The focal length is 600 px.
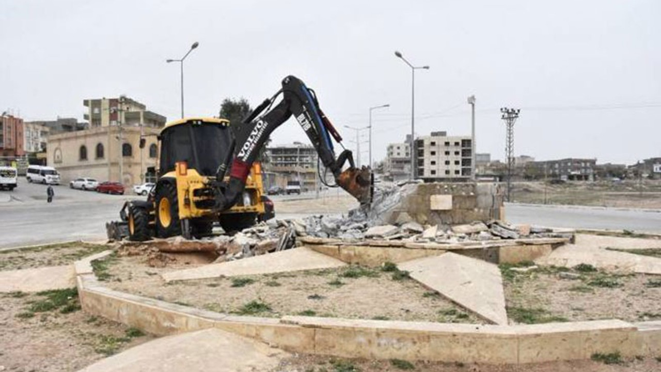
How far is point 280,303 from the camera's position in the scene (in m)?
6.91

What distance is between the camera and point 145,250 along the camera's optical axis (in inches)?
466

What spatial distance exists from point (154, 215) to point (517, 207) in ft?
89.6

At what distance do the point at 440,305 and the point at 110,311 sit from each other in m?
3.79

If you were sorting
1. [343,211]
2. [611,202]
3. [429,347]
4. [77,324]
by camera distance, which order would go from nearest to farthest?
1. [429,347]
2. [77,324]
3. [343,211]
4. [611,202]

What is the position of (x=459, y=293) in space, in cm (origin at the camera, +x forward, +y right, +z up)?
(707, 154, -128)

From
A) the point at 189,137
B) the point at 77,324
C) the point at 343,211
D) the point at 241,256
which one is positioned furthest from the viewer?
the point at 343,211

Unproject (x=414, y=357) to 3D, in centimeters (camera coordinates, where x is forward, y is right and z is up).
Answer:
(522, 74, -150)

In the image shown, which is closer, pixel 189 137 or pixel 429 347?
pixel 429 347

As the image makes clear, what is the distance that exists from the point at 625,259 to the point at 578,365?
5.42 m

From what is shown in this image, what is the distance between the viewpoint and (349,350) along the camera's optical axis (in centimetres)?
532

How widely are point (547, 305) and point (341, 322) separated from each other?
9.00 feet

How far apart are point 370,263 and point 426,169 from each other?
47135 millimetres

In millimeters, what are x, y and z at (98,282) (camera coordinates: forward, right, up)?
(8109, -3162, -1319)

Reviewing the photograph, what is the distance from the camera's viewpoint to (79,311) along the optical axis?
7430mm

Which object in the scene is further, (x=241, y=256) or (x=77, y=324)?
(x=241, y=256)

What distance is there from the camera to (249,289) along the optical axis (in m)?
7.89

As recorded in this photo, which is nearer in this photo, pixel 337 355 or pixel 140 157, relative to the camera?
pixel 337 355

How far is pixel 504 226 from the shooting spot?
11.5m

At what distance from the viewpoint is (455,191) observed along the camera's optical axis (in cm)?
1157

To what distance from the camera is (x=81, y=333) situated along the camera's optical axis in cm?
641

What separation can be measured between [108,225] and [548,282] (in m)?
11.7

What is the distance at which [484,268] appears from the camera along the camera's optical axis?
8656mm
